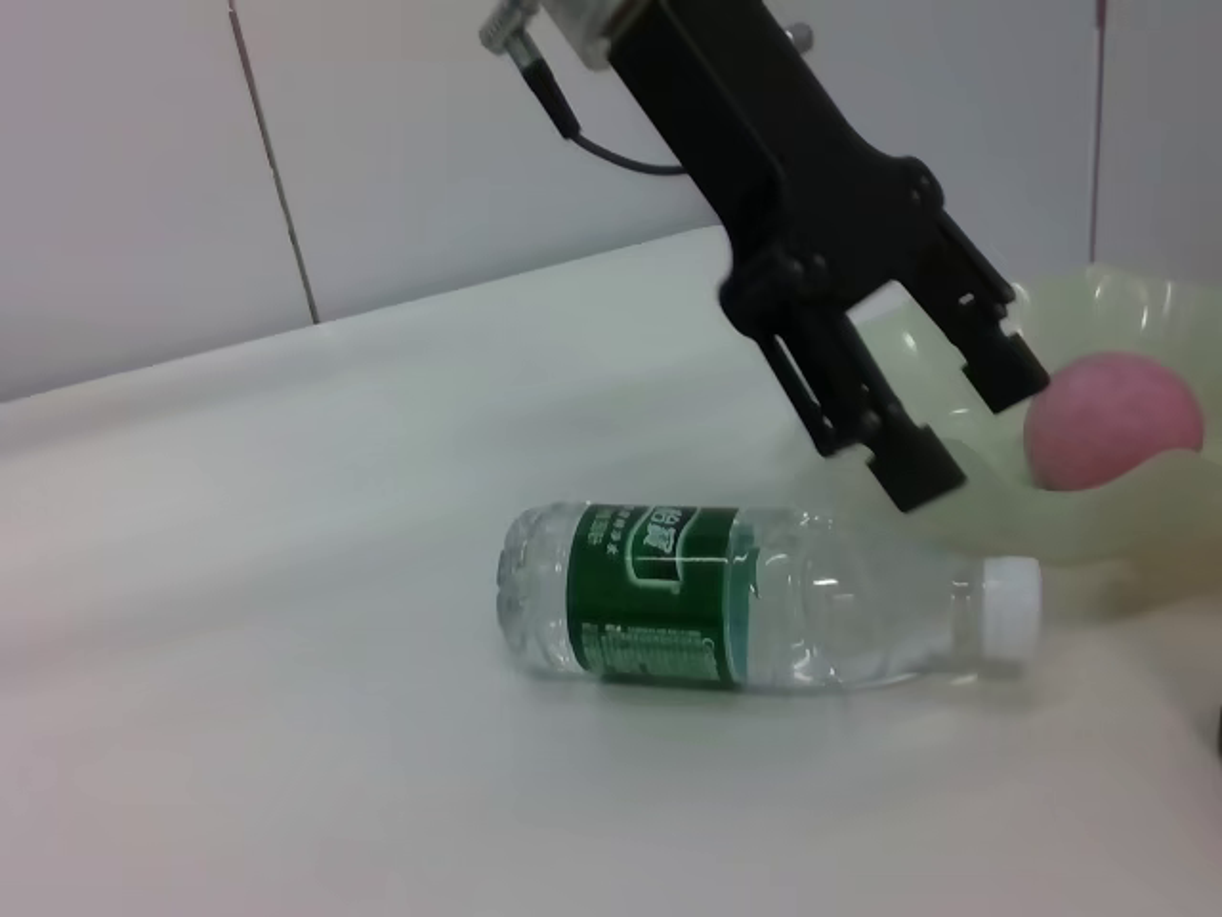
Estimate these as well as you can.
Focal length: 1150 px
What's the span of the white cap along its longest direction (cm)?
3.3 cm
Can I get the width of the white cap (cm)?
1.8 cm
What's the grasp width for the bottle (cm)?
5.9 cm
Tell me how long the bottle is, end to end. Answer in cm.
17.7 cm
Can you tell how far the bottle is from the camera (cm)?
37.0 cm
